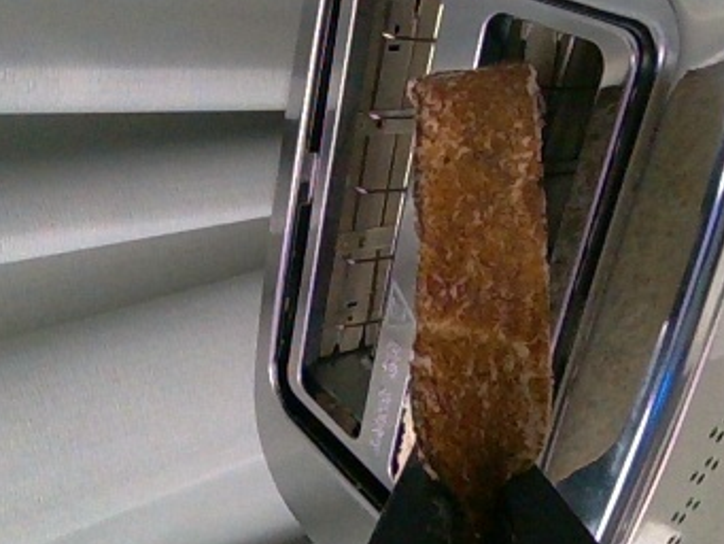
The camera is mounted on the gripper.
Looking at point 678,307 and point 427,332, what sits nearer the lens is point 427,332.
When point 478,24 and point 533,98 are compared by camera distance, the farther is point 478,24.
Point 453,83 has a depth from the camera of 0.095 meters.
